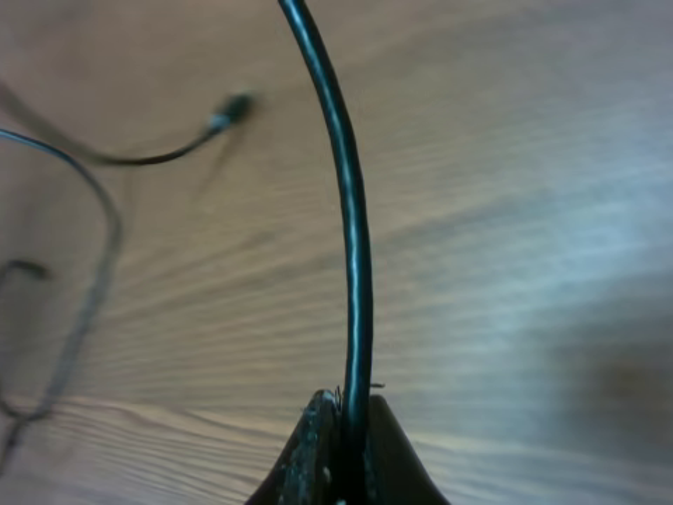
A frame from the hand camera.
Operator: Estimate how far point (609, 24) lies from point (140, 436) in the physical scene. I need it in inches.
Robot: 16.0
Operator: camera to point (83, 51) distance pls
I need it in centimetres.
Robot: 45.6
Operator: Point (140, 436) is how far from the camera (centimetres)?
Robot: 35.9
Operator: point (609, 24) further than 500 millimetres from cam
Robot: no
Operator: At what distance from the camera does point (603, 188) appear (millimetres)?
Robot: 203
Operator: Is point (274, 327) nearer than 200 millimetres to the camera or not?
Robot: no
